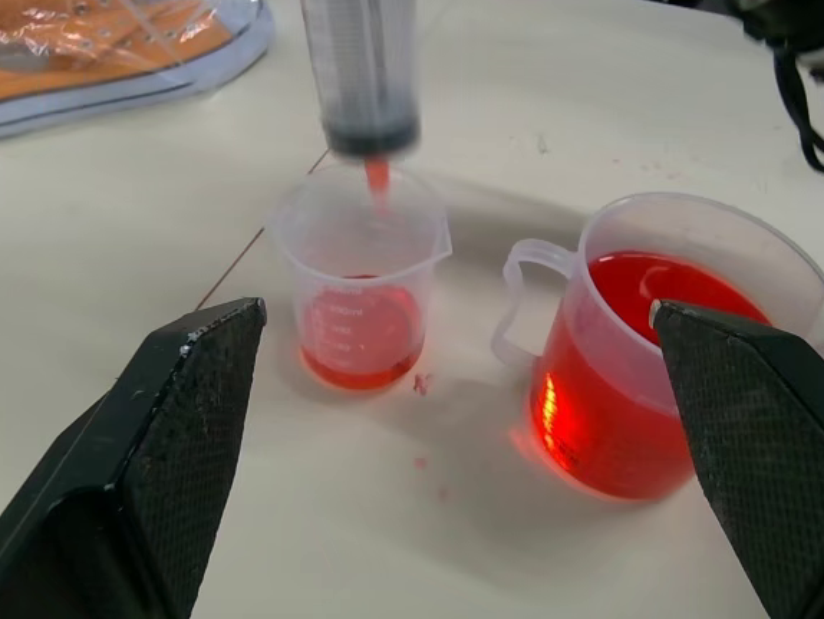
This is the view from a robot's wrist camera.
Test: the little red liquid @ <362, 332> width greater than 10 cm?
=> No
